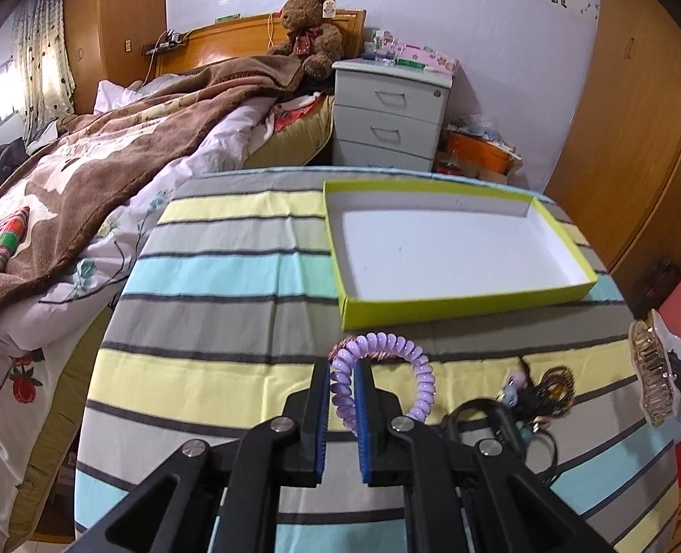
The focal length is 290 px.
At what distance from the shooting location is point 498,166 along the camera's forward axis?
105.3 cm

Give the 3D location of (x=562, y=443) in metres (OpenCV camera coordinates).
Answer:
(0.172, 0.125, 0.142)

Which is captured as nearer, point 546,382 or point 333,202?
point 546,382

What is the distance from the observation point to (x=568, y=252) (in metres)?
0.262

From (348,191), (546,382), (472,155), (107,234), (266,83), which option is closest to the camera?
(546,382)

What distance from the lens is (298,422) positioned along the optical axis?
0.076m

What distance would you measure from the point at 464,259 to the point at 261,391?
21.3 cm

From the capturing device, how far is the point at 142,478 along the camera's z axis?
0.116m

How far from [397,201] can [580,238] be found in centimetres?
30.4

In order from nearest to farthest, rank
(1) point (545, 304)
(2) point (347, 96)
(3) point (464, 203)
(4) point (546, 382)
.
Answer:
(4) point (546, 382)
(1) point (545, 304)
(3) point (464, 203)
(2) point (347, 96)

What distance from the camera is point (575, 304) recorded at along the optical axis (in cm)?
23.6

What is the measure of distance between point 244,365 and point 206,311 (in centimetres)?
5.9

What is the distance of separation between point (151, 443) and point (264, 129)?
0.822 metres

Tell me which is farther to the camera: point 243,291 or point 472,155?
point 472,155

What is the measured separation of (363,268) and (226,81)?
95.0cm

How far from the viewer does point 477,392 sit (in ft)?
0.574

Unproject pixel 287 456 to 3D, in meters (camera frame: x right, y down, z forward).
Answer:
(-0.014, 0.047, 0.063)

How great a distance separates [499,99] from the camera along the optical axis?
101.4 centimetres

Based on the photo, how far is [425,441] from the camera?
0.064 metres

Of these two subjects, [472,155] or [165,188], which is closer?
[165,188]

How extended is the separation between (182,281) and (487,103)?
4.726 ft

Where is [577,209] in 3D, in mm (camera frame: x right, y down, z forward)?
(913, -275, 810)

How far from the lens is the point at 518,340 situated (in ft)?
0.672
